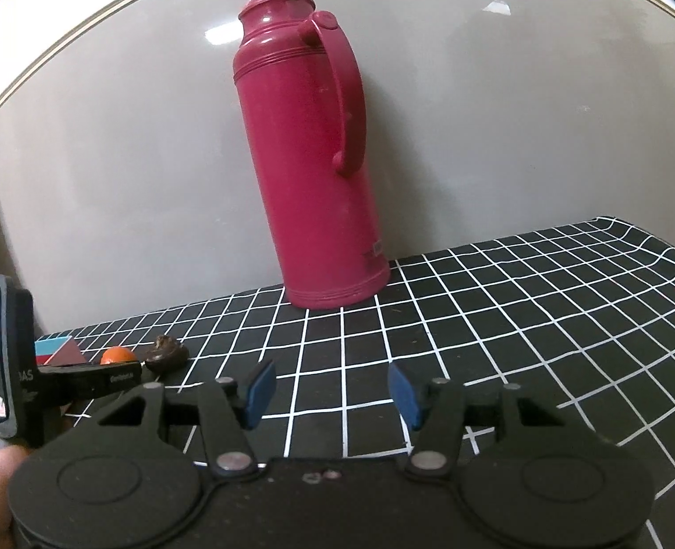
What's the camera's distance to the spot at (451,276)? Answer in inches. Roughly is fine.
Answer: Approx. 14 in
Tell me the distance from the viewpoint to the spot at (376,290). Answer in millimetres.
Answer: Approx. 367 mm
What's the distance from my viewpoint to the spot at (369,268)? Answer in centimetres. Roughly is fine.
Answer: Approx. 36 cm
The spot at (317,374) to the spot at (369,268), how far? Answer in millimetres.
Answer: Approx. 142 mm
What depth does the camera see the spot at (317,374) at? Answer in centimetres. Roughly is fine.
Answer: Approx. 26 cm
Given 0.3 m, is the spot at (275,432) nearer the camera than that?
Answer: Yes
